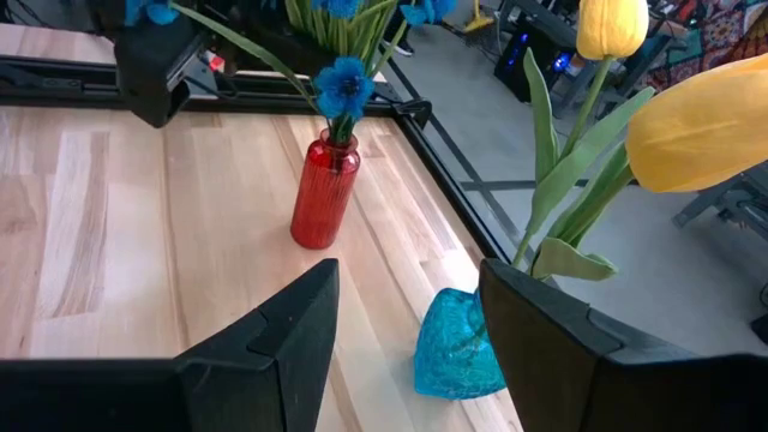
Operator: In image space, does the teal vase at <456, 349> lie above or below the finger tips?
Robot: Below
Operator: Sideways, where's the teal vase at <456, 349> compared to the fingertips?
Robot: Right 4.5 cm
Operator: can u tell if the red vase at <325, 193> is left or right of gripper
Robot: Left
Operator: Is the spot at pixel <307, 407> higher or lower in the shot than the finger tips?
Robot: Lower
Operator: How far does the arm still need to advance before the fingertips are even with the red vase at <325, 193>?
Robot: 25.9 cm
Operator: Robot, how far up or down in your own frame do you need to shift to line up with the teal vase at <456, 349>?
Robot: Down 14.4 cm
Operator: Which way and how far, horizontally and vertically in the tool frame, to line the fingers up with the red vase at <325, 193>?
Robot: Left 6.5 cm, then down 5.9 cm
